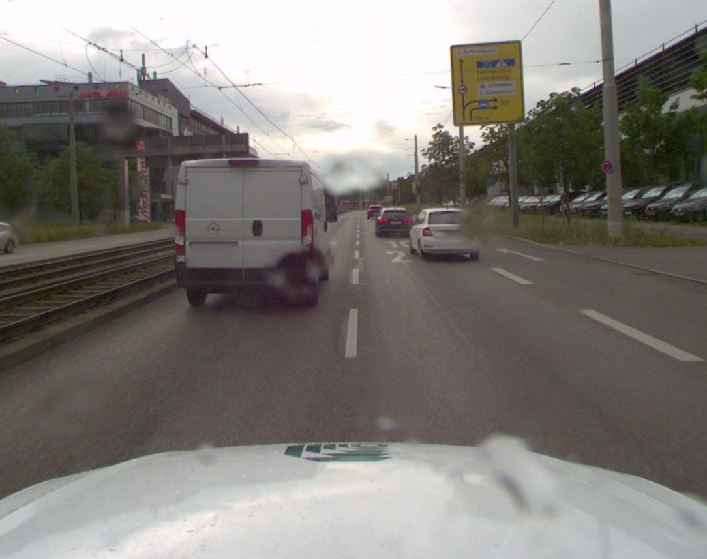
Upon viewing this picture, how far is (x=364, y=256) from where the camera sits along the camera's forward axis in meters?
18.7

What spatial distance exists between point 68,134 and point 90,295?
141ft

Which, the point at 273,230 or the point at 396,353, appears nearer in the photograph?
the point at 396,353

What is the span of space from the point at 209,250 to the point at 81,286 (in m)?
5.94

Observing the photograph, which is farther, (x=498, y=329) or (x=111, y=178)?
(x=111, y=178)

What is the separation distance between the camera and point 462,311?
898cm

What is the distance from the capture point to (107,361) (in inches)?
246

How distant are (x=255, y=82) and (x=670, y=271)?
46.8ft

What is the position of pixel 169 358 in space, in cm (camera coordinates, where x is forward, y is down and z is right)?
(637, 76, -185)

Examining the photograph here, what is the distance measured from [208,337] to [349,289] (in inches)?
176

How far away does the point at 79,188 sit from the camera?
52411 mm

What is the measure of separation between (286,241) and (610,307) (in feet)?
15.6

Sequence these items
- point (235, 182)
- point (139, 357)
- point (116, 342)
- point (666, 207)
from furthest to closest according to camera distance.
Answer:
1. point (666, 207)
2. point (235, 182)
3. point (116, 342)
4. point (139, 357)

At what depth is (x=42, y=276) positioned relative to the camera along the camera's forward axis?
570 inches

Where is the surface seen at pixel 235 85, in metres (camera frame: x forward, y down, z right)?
(21.42, -6.71, -4.22)

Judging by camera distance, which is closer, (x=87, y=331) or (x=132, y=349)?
(x=132, y=349)

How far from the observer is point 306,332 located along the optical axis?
7982mm

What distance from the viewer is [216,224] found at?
8327mm

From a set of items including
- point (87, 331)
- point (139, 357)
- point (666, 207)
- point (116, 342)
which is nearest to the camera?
point (139, 357)

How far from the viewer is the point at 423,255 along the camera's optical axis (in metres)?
17.1

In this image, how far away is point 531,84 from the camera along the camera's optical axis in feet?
93.0

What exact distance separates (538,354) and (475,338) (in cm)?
85

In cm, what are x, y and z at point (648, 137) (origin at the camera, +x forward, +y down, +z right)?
(3757, -836, 1739)
